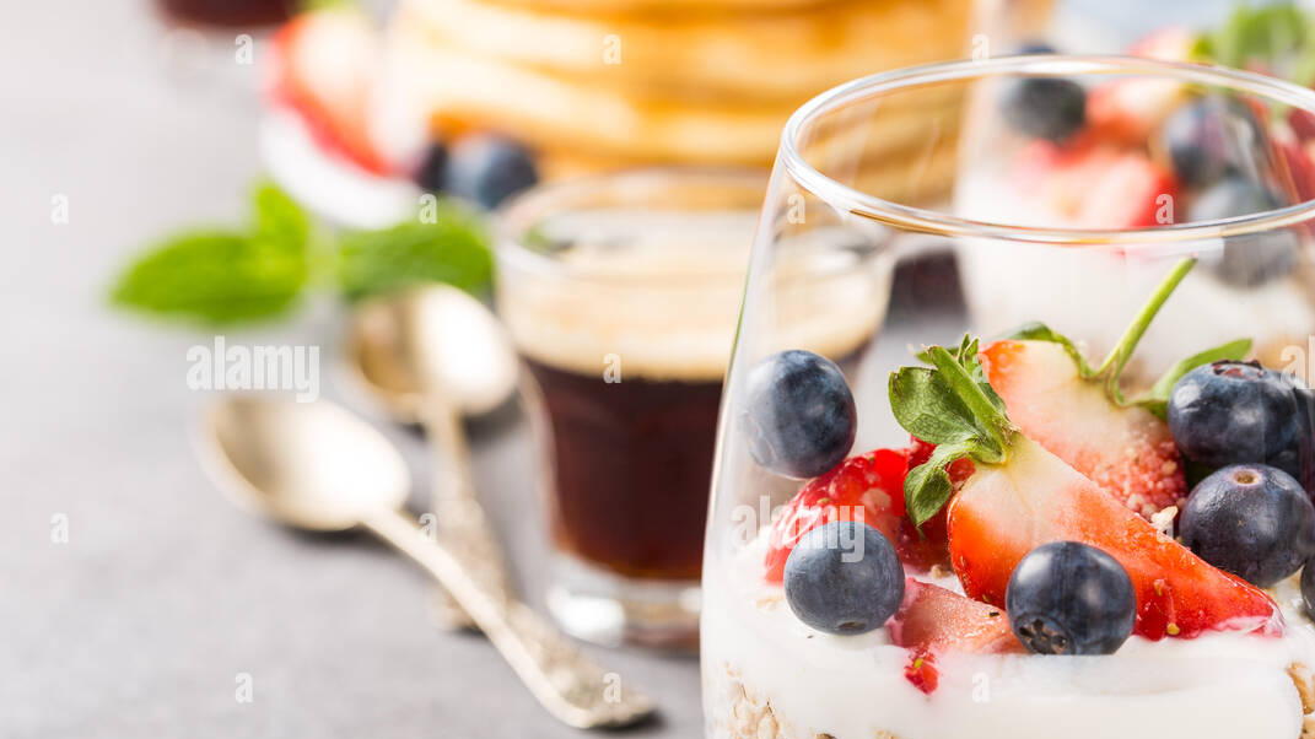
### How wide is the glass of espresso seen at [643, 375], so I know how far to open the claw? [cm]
4.9 cm

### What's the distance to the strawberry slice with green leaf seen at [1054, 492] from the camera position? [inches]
12.0 in

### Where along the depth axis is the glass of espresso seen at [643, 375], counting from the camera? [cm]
42.6 cm

